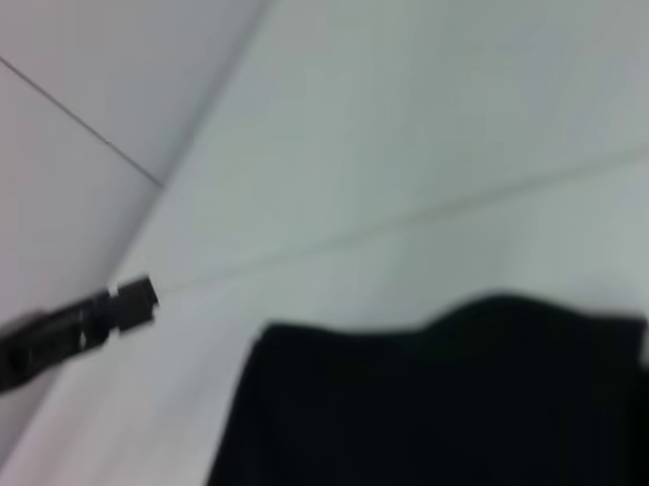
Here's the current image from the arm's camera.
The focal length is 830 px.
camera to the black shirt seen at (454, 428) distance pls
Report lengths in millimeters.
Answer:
354 millimeters
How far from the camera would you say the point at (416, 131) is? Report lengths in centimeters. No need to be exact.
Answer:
61 centimeters
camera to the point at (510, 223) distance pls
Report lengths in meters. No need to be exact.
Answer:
0.46 meters
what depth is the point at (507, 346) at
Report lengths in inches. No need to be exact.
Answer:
14 inches
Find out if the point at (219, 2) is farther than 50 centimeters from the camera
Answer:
Yes
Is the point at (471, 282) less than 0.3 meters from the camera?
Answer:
No
